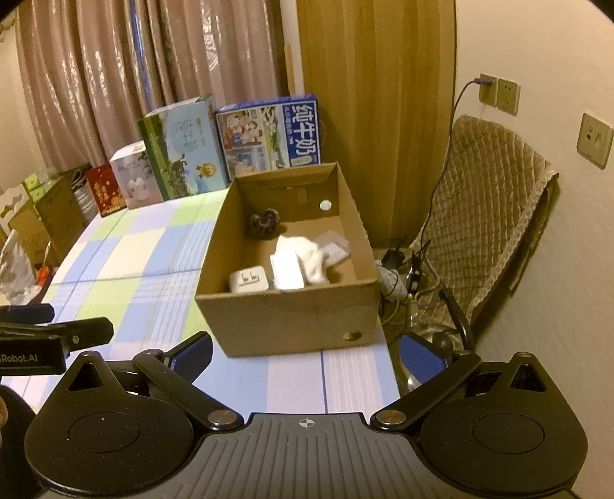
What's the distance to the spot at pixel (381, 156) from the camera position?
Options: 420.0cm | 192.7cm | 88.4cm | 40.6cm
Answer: 88.4cm
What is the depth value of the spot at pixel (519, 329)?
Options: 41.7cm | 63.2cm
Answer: 63.2cm
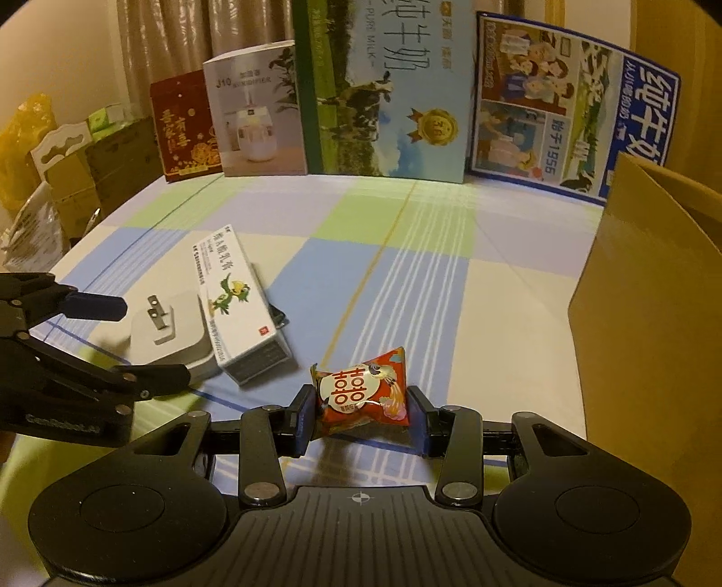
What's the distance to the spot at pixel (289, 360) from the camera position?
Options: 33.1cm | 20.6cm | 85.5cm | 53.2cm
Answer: 20.6cm
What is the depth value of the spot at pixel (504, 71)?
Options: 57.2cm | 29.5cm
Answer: 29.5cm
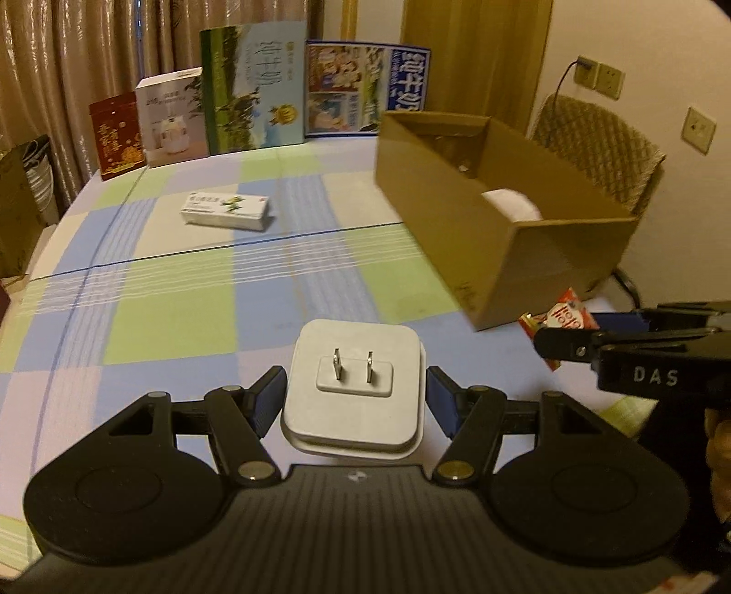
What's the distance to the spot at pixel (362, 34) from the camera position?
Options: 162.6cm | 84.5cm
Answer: 84.5cm
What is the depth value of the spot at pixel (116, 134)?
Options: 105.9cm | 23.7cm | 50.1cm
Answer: 50.1cm
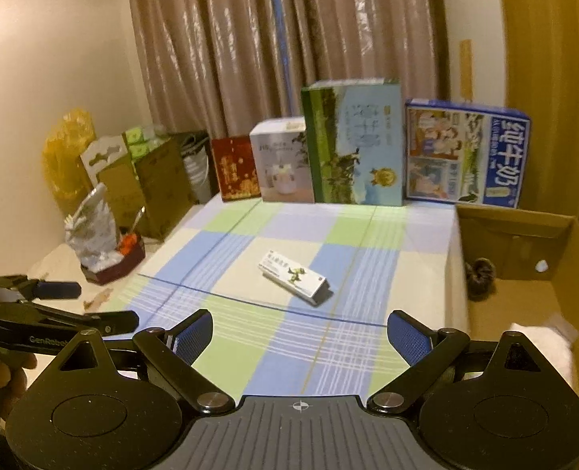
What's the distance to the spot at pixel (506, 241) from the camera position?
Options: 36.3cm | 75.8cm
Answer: 36.3cm
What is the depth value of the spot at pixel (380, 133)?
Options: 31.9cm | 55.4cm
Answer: 55.4cm
